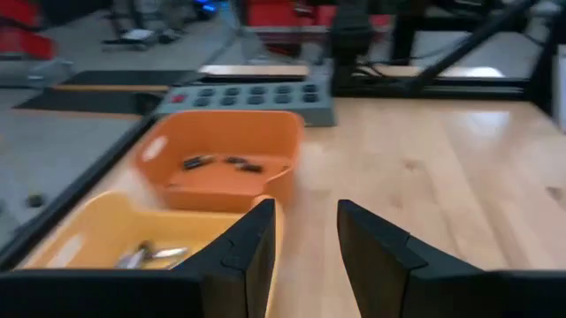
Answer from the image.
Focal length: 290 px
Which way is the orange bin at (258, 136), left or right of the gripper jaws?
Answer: left
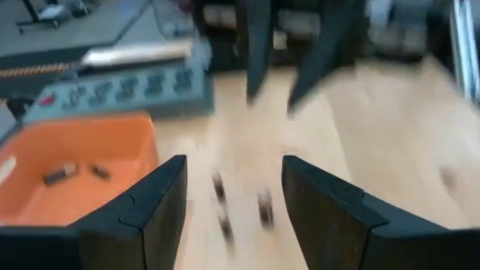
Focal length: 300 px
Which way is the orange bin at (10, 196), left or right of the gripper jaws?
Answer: left
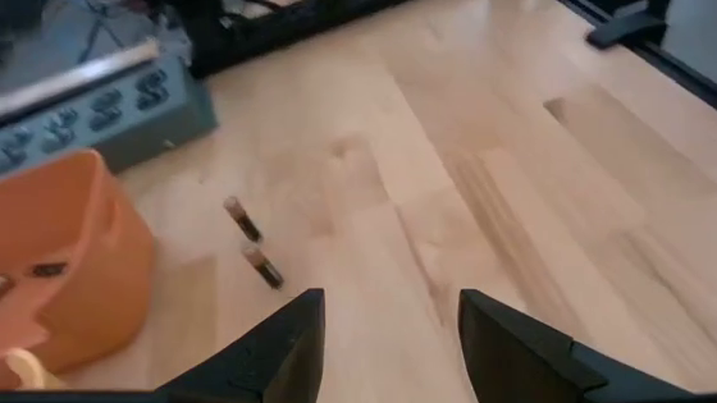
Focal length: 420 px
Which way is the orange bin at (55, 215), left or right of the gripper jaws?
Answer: left
